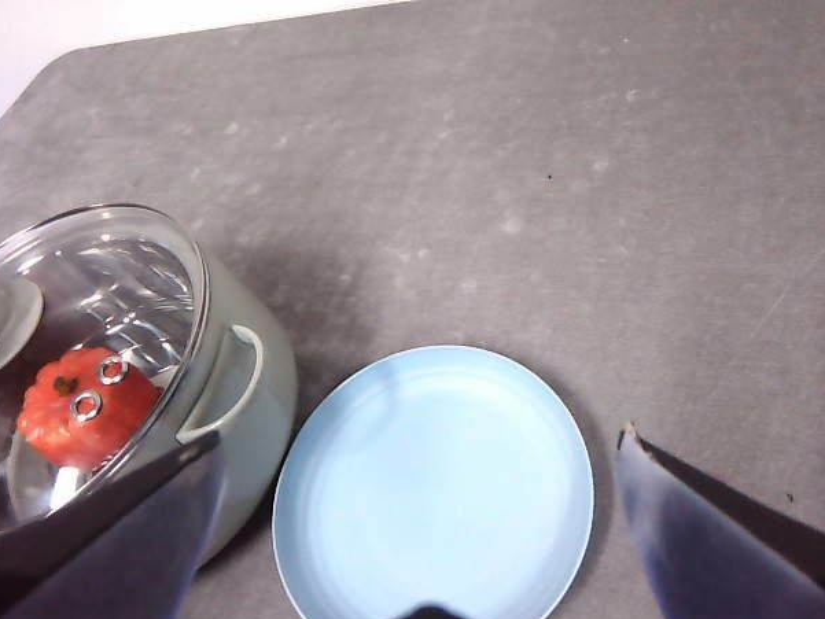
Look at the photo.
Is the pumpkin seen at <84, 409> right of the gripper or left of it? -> left
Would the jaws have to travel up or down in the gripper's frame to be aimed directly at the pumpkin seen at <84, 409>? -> down
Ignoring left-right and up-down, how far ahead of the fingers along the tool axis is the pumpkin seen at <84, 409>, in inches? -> around 8.7 inches
